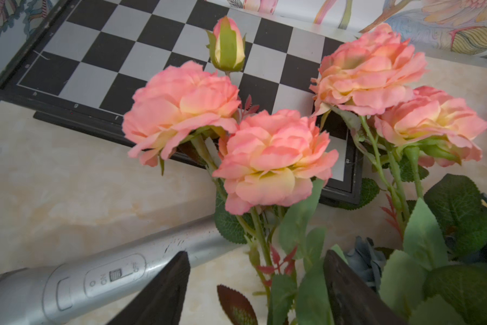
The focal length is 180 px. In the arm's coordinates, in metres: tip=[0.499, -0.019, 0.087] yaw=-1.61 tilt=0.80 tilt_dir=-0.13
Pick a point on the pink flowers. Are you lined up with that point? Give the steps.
Pink flowers: at (272, 161)
Spot straight below the gripper: (250, 245)
Gap right in the image: about 0.007 m
Gap up in the image: about 0.045 m
Image right, in the arm's axes = (cos(yaw), sin(yaw)) = (cos(-1.61), sin(-1.61)) = (-0.039, -0.999)
Image up, in the arm's axes = (-sin(yaw), cos(yaw)) = (0.999, -0.039)
Move = gap right * image right + gap up * image up = 0.007 * (-0.039, -0.999) + 0.045 * (0.999, -0.039) = (0.045, -0.009) m
New position = tip + move = (0.499, -0.019) + (0.045, -0.009) = (0.544, -0.028) m
Distance to move = sqrt(0.045^2 + (-0.009)^2) = 0.046 m
Lined up (within 0.02 m)? 0.046 >= 0.02, so no
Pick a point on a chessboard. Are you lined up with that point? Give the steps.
Chessboard: at (140, 55)
Spot straight below the gripper: (250, 245)
Gap right in the image: about -0.105 m
Gap up in the image: about 0.157 m
Image right, in the arm's axes = (cos(yaw), sin(yaw)) = (cos(-1.61), sin(-1.61)) = (-0.039, -0.999)
Image up, in the arm's axes = (-sin(yaw), cos(yaw)) = (0.999, -0.039)
Move = gap right * image right + gap up * image up = -0.105 * (-0.039, -0.999) + 0.157 * (0.999, -0.039) = (0.161, 0.099) m
New position = tip + move = (0.499, -0.019) + (0.161, 0.099) = (0.660, 0.080) m
Distance to move = sqrt(0.161^2 + 0.099^2) = 0.189 m
Lined up (within 0.02 m)? 0.189 >= 0.02, so no
